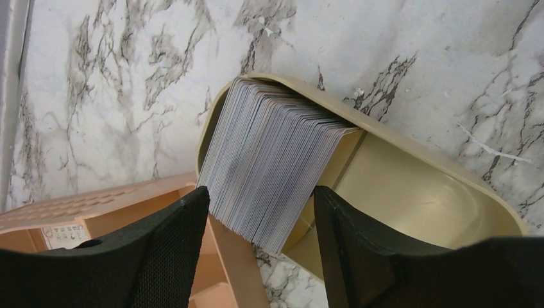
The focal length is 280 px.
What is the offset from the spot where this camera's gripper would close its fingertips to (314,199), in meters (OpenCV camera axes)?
(0.029, 0.004, 0.000)

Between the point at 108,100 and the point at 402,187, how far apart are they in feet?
0.896

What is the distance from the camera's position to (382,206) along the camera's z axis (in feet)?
0.623

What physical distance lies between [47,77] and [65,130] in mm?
58

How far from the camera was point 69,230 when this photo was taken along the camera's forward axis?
278mm

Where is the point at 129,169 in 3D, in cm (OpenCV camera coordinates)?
(-14.7, 1.2, 28.1)

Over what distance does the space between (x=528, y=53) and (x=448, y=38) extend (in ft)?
0.127

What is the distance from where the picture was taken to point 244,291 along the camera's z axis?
8.75 inches

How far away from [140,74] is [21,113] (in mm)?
205

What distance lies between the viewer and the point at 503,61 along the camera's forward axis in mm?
150

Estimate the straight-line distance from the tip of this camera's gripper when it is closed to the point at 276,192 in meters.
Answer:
0.010

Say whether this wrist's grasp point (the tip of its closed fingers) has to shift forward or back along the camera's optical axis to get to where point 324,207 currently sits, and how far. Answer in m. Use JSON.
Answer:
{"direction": "back", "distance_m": 0.028}

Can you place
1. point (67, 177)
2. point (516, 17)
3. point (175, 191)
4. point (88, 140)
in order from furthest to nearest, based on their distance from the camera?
1. point (67, 177)
2. point (88, 140)
3. point (175, 191)
4. point (516, 17)

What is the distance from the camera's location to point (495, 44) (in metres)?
0.149

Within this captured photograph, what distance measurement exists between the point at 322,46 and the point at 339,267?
141 millimetres

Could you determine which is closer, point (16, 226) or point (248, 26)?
point (248, 26)

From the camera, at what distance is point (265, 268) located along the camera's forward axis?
0.247 meters

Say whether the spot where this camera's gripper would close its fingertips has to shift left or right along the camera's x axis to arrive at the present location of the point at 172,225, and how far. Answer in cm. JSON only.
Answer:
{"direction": "left", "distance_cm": 2.7}

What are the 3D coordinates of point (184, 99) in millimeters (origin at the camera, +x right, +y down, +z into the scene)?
(-76, -49, 235)

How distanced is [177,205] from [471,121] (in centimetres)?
16.8

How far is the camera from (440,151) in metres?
0.172

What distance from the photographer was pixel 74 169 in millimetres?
318

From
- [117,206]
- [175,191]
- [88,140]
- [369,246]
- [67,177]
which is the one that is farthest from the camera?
[67,177]

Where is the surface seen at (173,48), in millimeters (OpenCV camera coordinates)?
(-83, -90, 227)

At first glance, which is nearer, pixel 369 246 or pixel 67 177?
pixel 369 246

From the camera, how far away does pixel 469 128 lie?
163 mm

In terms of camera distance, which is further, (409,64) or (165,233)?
(409,64)
